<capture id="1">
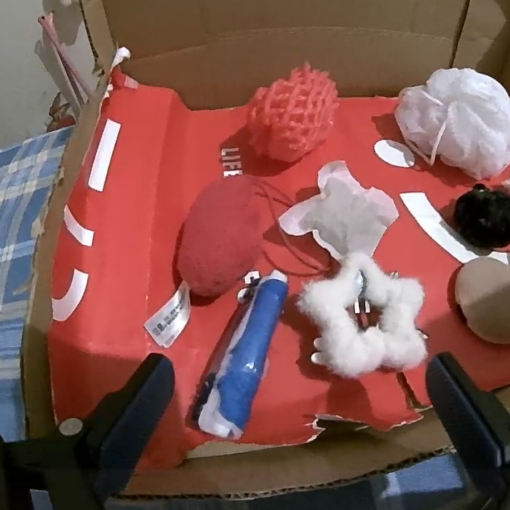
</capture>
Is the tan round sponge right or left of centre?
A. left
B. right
B.
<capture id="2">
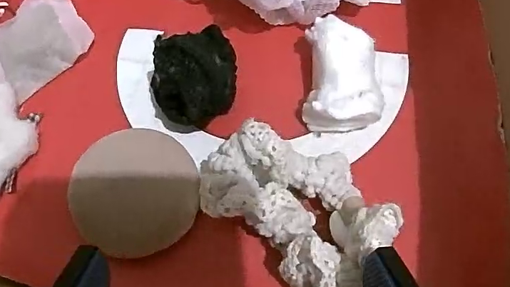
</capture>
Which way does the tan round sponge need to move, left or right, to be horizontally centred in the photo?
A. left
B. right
B.
